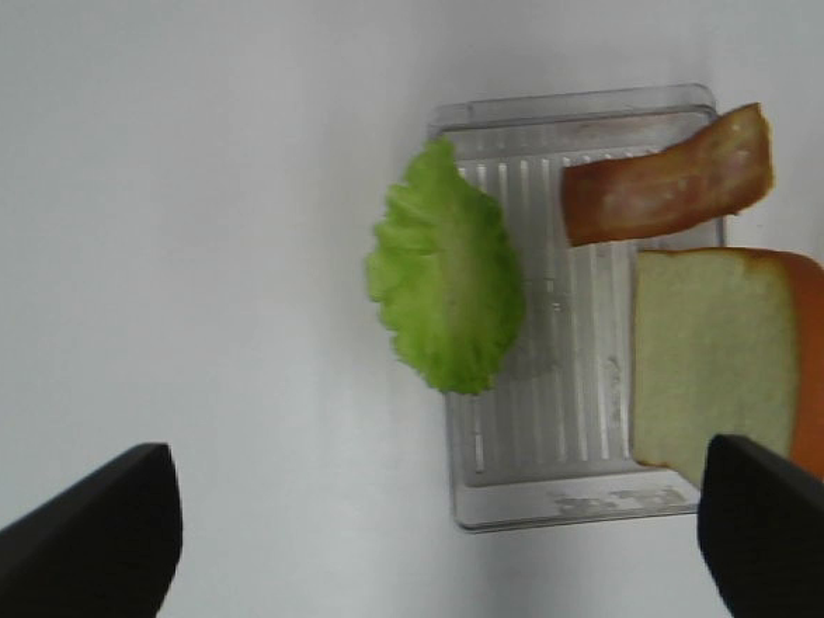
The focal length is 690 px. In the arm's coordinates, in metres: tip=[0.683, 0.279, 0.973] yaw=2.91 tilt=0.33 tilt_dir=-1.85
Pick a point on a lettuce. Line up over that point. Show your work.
Lettuce: pixel (444, 270)
Spot straight below the gripper: (424, 370)
Offset right in the image ≈ 0.008 m
Offset up in the image ≈ 0.043 m
Image right, in the arm's axes = (cos(yaw), sin(yaw)) = (cos(2.91), sin(2.91)) = (-0.973, 0.230)
Image up, in the arm's axes = (-sin(yaw), cos(yaw)) = (-0.230, -0.973)
Move = offset right * image right + offset up * image up = 0.008 * (-0.973, 0.230) + 0.043 * (-0.230, -0.973) = (-0.018, -0.040) m
Goal = tip + move = (0.683, 0.279) + (-0.018, -0.040) = (0.665, 0.239) m
Distance to move = sqrt((-0.018)^2 + (-0.040)^2) = 0.044 m
Lined up already (within 0.02 m)? 0.044 >= 0.02, so no
